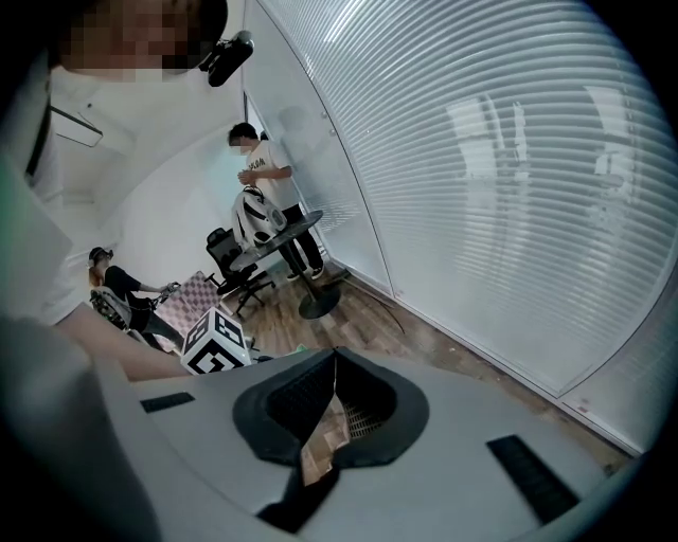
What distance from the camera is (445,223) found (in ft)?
1.636

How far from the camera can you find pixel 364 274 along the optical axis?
1.369 m

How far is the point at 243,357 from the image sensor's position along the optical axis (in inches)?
6.51

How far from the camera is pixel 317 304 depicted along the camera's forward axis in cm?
141.1

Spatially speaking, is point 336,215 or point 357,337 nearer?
point 357,337

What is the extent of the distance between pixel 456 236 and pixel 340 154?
652mm

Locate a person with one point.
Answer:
(270, 181)

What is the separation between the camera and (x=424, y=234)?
612mm

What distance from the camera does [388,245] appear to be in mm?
866

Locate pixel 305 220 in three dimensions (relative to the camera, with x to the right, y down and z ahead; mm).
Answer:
(-243, -344, 1105)

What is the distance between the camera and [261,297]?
81.60 inches

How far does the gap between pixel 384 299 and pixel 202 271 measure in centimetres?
271.4

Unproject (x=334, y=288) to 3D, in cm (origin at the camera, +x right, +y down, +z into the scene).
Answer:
(-5.3, 19.3, 155.1)

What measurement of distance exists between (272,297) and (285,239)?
1.317 m

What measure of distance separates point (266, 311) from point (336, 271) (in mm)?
949

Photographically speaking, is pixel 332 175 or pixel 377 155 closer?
pixel 377 155

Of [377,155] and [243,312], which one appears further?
[243,312]

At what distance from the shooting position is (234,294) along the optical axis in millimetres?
2435
